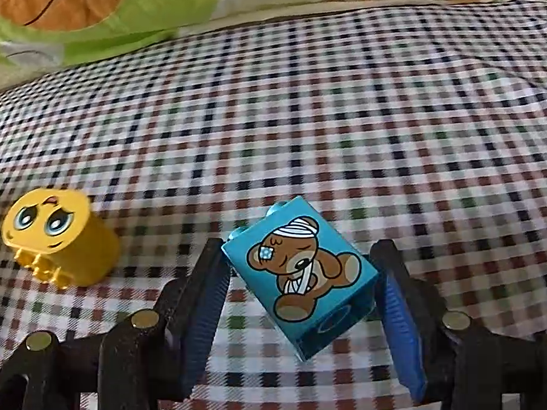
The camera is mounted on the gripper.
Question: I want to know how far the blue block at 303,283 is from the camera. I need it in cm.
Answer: 9.7 centimetres

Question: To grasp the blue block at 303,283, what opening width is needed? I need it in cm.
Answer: 3.0 centimetres

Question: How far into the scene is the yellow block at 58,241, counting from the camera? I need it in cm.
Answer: 13.7 centimetres

